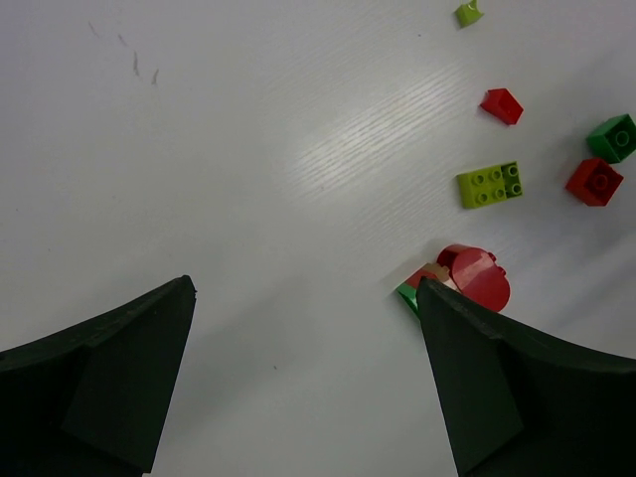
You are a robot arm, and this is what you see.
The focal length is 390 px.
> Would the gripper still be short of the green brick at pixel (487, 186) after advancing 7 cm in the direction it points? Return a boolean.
true
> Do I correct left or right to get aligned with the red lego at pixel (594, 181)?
Right, as far as I can tell.
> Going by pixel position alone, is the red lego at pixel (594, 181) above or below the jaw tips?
The red lego at pixel (594, 181) appears above the jaw tips in the 2D image.
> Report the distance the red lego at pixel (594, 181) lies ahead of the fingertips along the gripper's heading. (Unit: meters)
Approx. 0.177 m.
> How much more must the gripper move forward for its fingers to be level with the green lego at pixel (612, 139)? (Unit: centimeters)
20.8 cm more.
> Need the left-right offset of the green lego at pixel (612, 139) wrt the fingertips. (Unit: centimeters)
Approximately 27.0 cm right.
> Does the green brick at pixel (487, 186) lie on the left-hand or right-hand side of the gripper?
Right for the green brick at pixel (487, 186).
